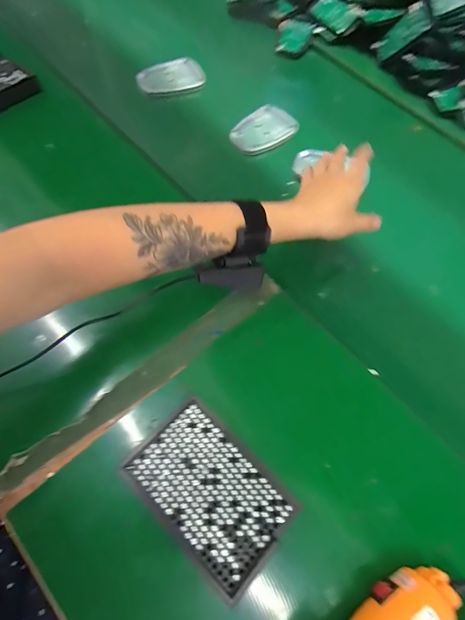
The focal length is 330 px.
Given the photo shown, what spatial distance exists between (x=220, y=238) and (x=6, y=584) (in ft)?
1.421

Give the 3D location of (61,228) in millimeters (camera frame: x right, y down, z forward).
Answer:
(-121, -58, 237)

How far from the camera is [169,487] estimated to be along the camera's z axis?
285 mm

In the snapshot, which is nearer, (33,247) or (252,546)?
(33,247)

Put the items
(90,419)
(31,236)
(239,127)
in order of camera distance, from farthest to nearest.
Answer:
(239,127)
(90,419)
(31,236)

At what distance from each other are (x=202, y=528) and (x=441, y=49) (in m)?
0.768

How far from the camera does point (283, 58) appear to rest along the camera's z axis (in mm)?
618

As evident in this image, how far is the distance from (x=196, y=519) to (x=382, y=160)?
23.57 inches

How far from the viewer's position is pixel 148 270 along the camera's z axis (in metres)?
0.275

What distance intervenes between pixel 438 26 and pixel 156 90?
1.546ft

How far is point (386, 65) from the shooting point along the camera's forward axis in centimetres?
58.6

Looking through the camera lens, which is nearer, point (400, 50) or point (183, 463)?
point (183, 463)

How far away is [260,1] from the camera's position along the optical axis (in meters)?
0.658

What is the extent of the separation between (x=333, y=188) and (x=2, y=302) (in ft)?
1.014

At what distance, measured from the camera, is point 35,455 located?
298 mm

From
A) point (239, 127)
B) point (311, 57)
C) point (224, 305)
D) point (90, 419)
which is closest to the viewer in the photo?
point (90, 419)

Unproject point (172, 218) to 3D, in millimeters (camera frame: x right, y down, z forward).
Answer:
(-47, -73, 266)

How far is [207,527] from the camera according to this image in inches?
10.86

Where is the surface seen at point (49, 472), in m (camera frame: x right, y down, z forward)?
(-0.162, 0.144, 0.297)

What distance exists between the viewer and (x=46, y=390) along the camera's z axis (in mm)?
402

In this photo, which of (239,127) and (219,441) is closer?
(219,441)

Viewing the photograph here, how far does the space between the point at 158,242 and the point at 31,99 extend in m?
0.443

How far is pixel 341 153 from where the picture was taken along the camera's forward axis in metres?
0.399
